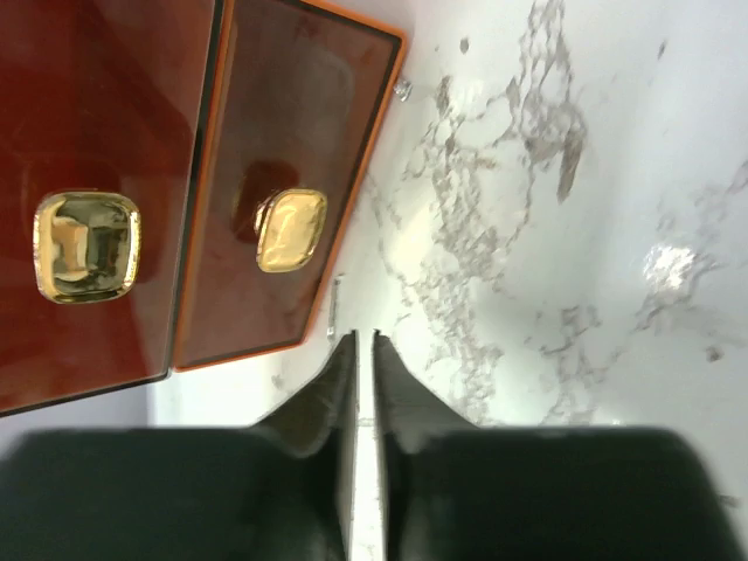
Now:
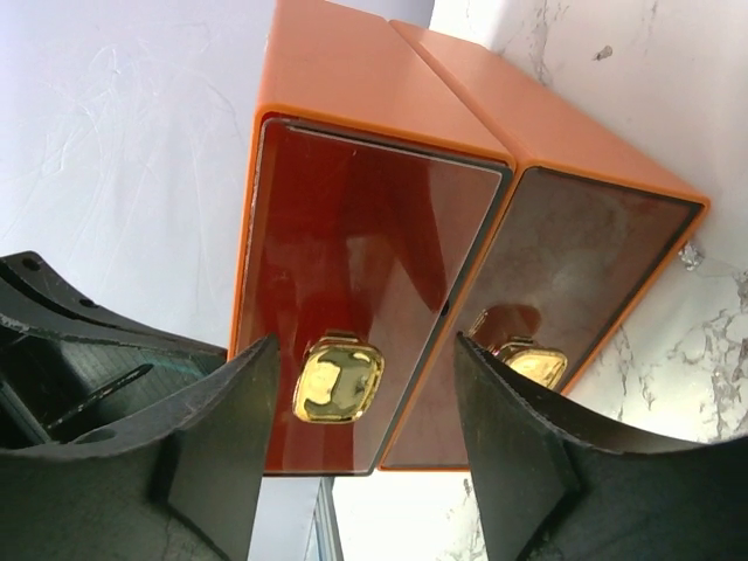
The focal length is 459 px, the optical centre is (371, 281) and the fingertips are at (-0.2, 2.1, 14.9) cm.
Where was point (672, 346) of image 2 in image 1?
[404, 169]
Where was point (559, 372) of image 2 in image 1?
[321, 213]
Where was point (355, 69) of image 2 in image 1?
out of view
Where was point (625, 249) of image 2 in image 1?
[355, 100]
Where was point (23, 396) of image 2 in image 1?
out of view
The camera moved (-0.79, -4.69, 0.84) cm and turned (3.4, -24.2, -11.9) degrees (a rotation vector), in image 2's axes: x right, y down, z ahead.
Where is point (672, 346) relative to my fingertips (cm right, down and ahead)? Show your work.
Match in image 1: (404, 169)
Lens distortion: small
Corrected for the turn = (404, 169) rotated by (-3.4, 24.2, 11.9) degrees = (639, 216)
Shift in y = 216 - 346 = -130 px
Pixels from centre = 216 - 281 = -65 px
Depth = (focal length × move down - pixels from centre × move ahead) / shift = (459 × (-4.69) - (-65) × 0.84) / (-130) = (-2152.71 - (-54.6)) / (-130) = -2098.11 / (-130) = 16.1 cm
Right of the camera ≈ 10.7 cm
Down from the camera ≈ 2.3 cm
Offset = (right, down, depth) - fingertips = (10.7, 2.3, 16.1) - (-0.2, 2.1, 14.9) = (10.9, 0.2, 1.2) cm
Between the fingers? no
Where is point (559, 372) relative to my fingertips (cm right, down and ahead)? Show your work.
Match in image 1: (321, 213)
Lens distortion: small
Corrected for the turn = (321, 213) rotated by (-3.4, 24.2, 11.9) degrees = (532, 250)
Shift in y = 250 - 372 = -122 px
Pixels from centre = 250 - 281 = -31 px
Depth = (focal length × move down - pixels from centre × move ahead) / shift = (459 × (-4.69) - (-31) × 0.84) / (-122) = (-2152.71 - (-26.04)) / (-122) = -2126.67 / (-122) = 17.4 cm
Right of the camera = (x - centre x) × depth / focal length = (559 - 371) × 17.4 / 459 = 7.1 cm
Down from the camera = (y - centre y) × depth / focal length = (372 - 281) × 17.4 / 459 = 3.4 cm
Offset = (right, down, depth) - fingertips = (7.1, 3.4, 17.4) - (-0.2, 2.1, 14.9) = (7.3, 1.3, 2.5) cm
Between the fingers? no
